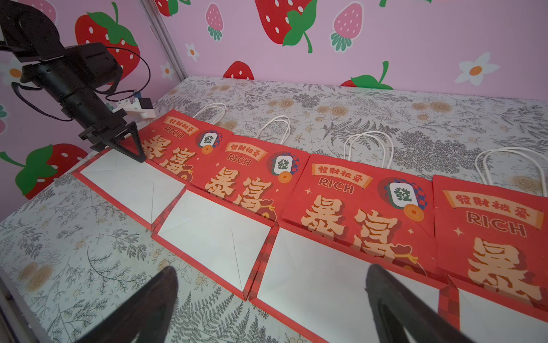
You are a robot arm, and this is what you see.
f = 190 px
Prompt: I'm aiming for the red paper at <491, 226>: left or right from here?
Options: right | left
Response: right

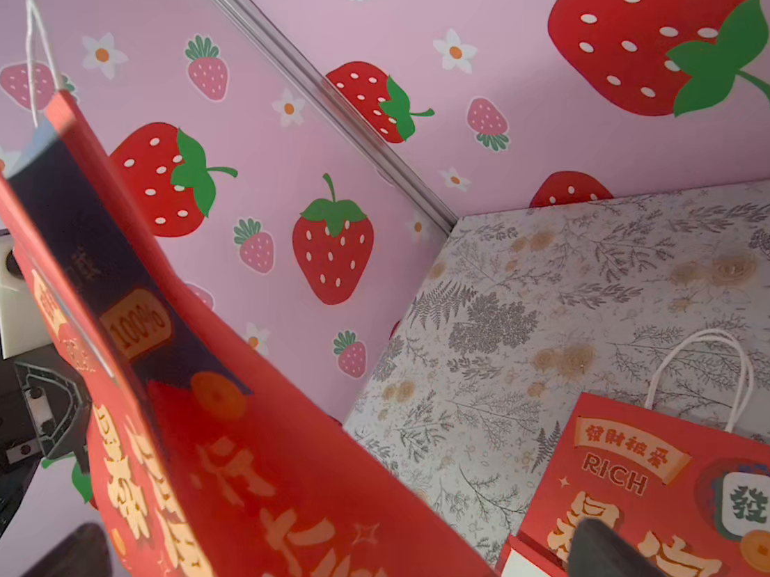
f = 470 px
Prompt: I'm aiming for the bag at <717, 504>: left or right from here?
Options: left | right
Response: right

